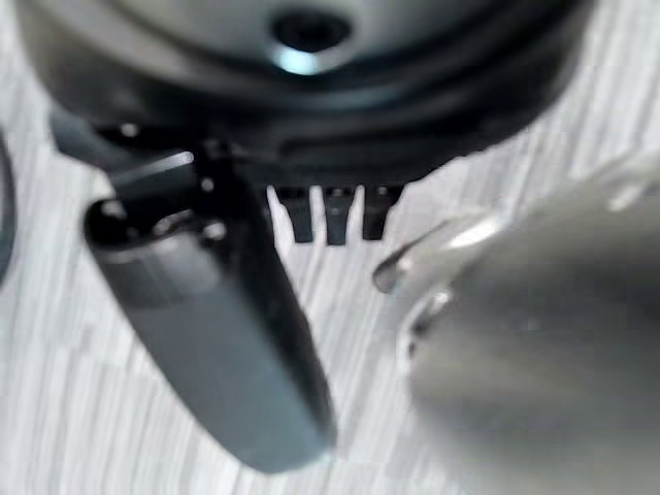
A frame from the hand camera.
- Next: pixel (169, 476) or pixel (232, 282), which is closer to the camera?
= pixel (232, 282)
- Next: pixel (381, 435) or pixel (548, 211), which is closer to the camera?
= pixel (548, 211)
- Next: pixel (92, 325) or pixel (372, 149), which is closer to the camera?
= pixel (372, 149)
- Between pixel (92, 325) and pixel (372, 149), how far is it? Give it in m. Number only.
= 0.725
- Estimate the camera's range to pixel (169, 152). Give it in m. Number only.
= 0.064
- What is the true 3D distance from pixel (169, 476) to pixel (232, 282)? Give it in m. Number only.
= 0.773
